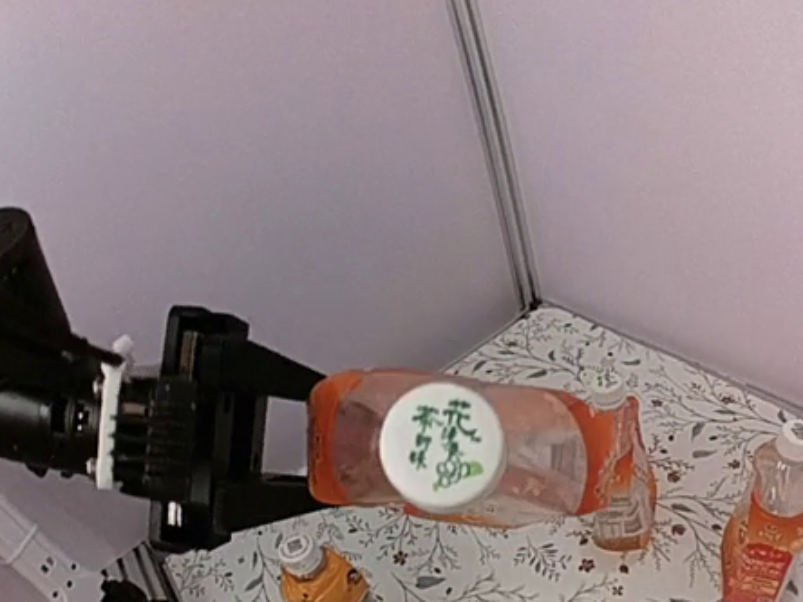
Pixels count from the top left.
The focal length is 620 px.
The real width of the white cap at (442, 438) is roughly 29 mm.
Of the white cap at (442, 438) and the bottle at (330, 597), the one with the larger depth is the bottle.
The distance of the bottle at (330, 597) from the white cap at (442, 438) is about 343 mm.
